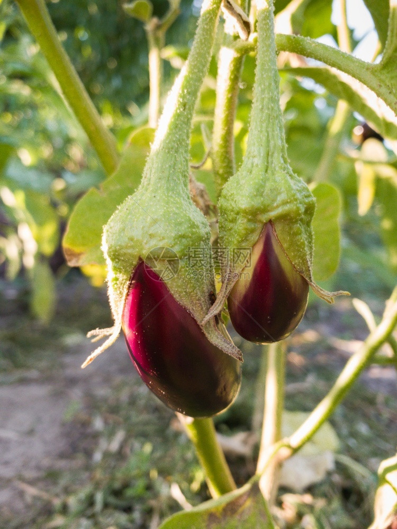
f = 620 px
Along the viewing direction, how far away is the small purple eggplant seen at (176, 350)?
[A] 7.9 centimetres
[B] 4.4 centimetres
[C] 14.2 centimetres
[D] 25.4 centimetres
[D] 25.4 centimetres
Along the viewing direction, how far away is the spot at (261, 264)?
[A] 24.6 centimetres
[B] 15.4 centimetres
[A] 24.6 centimetres
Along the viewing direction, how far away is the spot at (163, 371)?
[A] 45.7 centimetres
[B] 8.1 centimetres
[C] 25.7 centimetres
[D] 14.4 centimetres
[C] 25.7 centimetres
